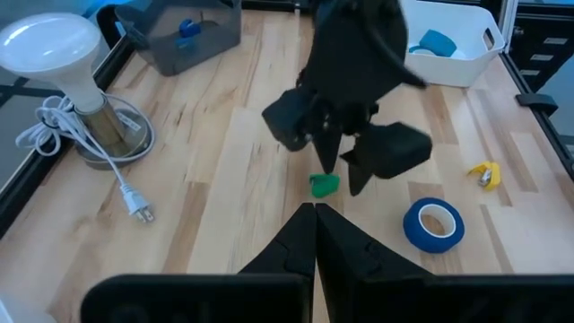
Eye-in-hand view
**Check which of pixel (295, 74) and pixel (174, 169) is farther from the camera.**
Pixel (295, 74)

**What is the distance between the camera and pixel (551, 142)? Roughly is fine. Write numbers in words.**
Four hundred forty-two millimetres

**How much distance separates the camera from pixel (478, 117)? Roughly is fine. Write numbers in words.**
Four hundred seventy-three millimetres

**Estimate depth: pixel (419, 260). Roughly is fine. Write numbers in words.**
Three hundred thirty-three millimetres

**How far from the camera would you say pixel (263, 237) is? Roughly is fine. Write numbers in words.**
Three hundred forty-six millimetres

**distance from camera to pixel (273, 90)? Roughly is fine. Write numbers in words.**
Five hundred two millimetres

